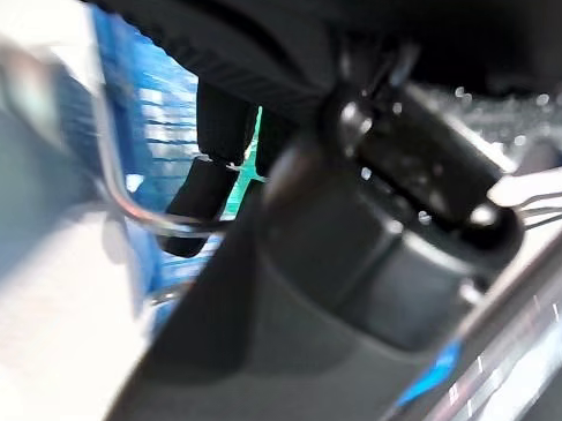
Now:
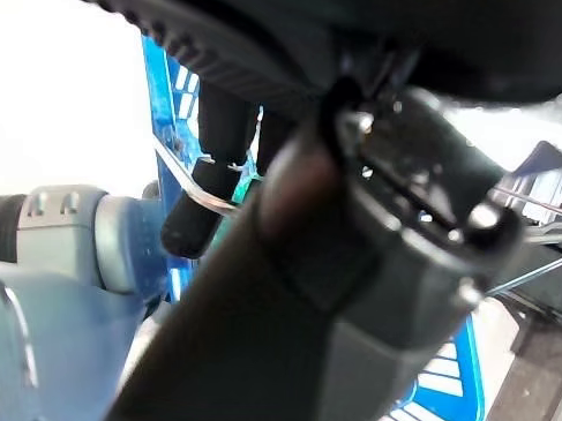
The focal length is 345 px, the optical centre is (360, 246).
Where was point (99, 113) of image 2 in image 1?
[102, 247]
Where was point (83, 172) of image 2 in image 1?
[64, 294]
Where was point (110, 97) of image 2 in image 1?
[118, 236]
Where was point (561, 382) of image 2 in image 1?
out of view
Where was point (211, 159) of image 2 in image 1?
moved
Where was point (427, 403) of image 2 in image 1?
out of view
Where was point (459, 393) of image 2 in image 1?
out of view
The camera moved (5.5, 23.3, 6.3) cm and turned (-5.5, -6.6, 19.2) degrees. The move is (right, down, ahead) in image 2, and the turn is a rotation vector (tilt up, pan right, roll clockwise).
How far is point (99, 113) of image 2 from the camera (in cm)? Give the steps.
Same point in image 1: (102, 247)
Lens distortion: small
Corrected for the turn = (102, 247) rotated by (5.5, 6.6, -19.2) degrees = (168, 288)
Parallax in y = 288 - 113 = 175 px
Pixels from centre = 288 - 246 = 42 px
Depth = (focal length * move down - pixels from centre * move ahead) / parallax = (345 * 23.3 - 42 * 6.3) / 175 = (8038.5 - 264.6) / 175 = 7773.9 / 175 = 44.4 cm
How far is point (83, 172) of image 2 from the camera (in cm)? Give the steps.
Same point in image 1: (64, 294)
Lens distortion: small
Corrected for the turn = (64, 294) rotated by (5.5, 6.6, -19.2) degrees = (154, 337)
Parallax in y = 337 - 172 = 165 px
Pixels from centre = 337 - 246 = 91 px
Depth = (focal length * move down - pixels from centre * move ahead) / parallax = (345 * 23.3 - 91 * 6.3) / 165 = (8038.5 - 573.3) / 165 = 7465.2 / 165 = 45.2 cm
